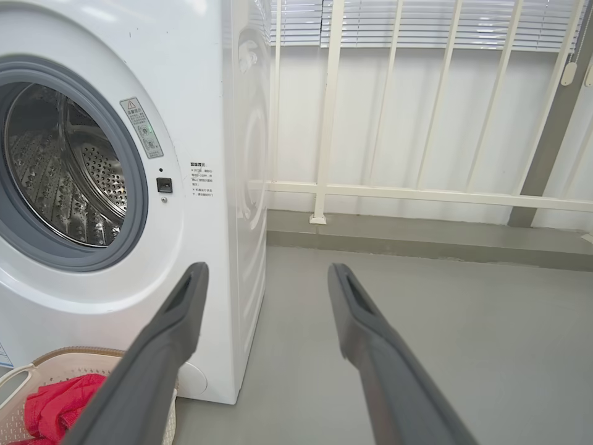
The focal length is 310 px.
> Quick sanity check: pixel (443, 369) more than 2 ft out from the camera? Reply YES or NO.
YES.
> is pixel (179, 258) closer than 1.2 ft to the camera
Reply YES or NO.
NO.
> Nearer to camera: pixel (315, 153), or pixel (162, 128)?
pixel (162, 128)
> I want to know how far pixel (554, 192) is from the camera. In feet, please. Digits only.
4.8
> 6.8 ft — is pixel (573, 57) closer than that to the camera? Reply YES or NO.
YES.
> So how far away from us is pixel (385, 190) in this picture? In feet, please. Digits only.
4.6
